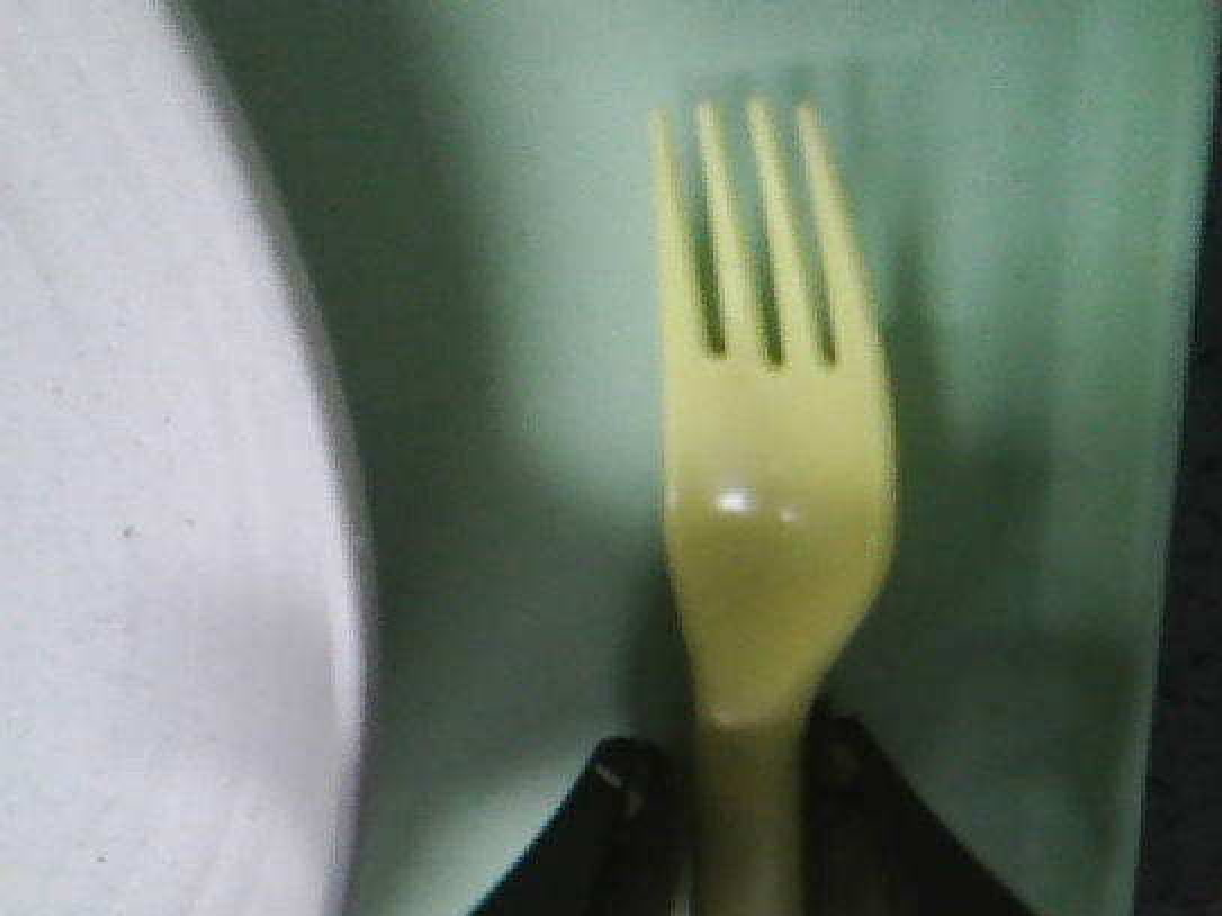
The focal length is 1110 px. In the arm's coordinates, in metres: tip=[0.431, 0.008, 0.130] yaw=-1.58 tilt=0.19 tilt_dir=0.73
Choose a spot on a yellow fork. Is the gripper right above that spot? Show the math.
Yellow fork: at (777, 439)
Spot straight below the gripper: (741, 818)
Offset right in the picture ≈ 0.005 m
Offset up in the picture ≈ 0.040 m
Picture right, in the arm's axes = (cos(yaw), sin(yaw)) = (cos(-1.58), sin(-1.58)) = (-0.009, -1.000)
Picture up, in the arm's axes = (-sin(yaw), cos(yaw)) = (1.000, -0.009)
Move = offset right × picture right + offset up × picture up = 0.005 × (-0.009, -1.000) + 0.040 × (1.000, -0.009) = (0.040, -0.005) m
New position = tip + move = (0.431, 0.008) + (0.040, -0.005) = (0.471, 0.003) m
Length of the move = √(0.040² + (-0.005)²) = 0.040 m
Lined up (within 0.02 m)? 0.040 ≥ 0.02, so no
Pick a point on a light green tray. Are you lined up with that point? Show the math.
Light green tray: at (453, 145)
Spot straight below the gripper: (741, 818)
Offset right in the picture ≈ -0.028 m
Offset up in the picture ≈ 0.069 m
Picture right, in the arm's axes = (cos(yaw), sin(yaw)) = (cos(-1.58), sin(-1.58)) = (-0.009, -1.000)
Picture up, in the arm's axes = (-sin(yaw), cos(yaw)) = (1.000, -0.009)
Move = offset right × picture right + offset up × picture up = -0.028 × (-0.009, -1.000) + 0.069 × (1.000, -0.009) = (0.069, 0.027) m
New position = tip + move = (0.431, 0.008) + (0.069, 0.027) = (0.500, 0.035) m
Length of the move = √(0.069² + 0.027²) = 0.074 m
Lined up (within 0.02 m)? 0.074 ≥ 0.02, so no
